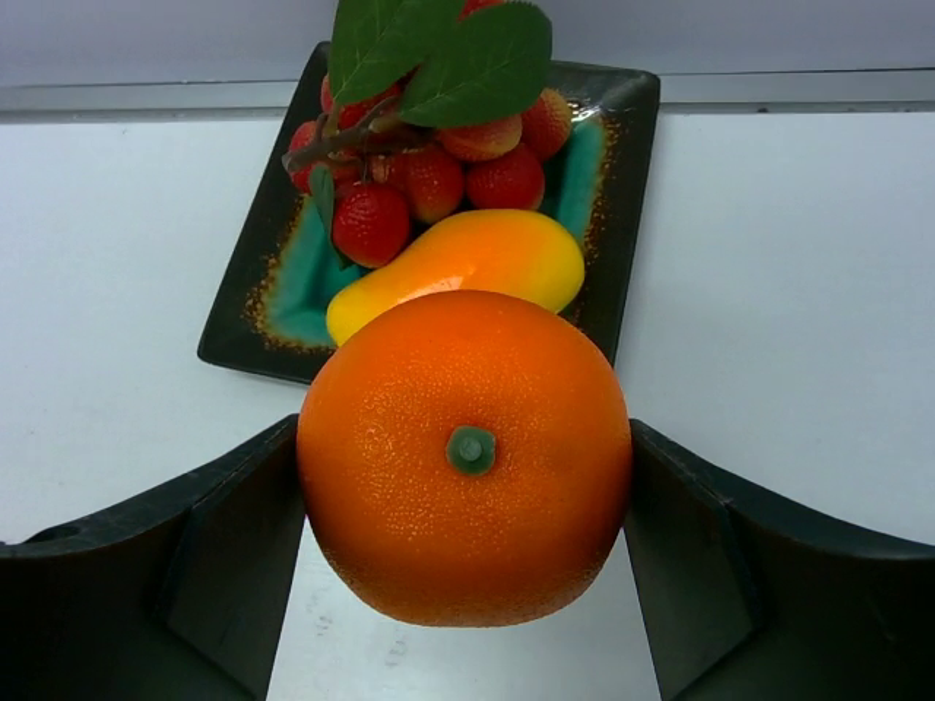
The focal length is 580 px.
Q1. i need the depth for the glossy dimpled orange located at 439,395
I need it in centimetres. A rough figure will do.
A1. 11 cm

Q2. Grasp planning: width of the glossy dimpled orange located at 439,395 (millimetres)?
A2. 67 mm

